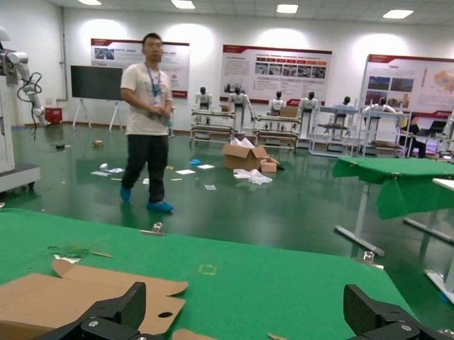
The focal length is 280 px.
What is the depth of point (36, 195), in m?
3.04
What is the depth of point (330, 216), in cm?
303.7
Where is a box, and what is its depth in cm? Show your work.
Position in the image: (240, 157)
Edge pixels: (225, 156), (261, 159)
Size in the image = √((261 − 225)² + (159 − 156)²) = 36 px
Physical size ≈ 59.3 cm
Distance = focal length × physical size / size in the image = 280 × 59.3 / 36 = 461.2 cm
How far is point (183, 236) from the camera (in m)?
0.79
